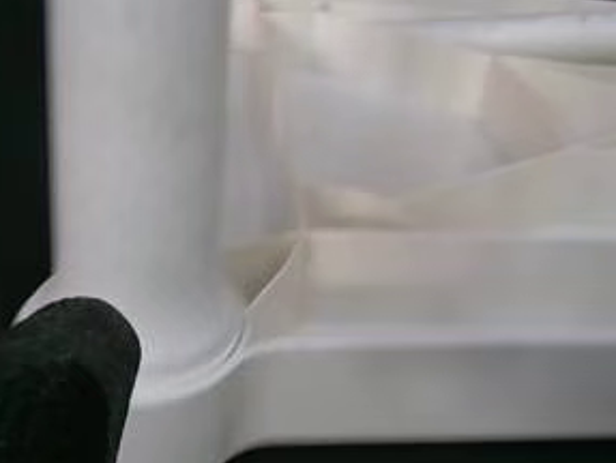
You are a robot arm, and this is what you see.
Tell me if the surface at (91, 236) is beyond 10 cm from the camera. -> Yes.
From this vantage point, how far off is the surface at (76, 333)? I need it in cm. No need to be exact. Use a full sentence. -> The distance from the camera to the surface at (76, 333) is 9 cm.
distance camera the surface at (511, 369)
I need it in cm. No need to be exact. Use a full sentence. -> In this image, the depth of the surface at (511, 369) is roughly 23 cm.
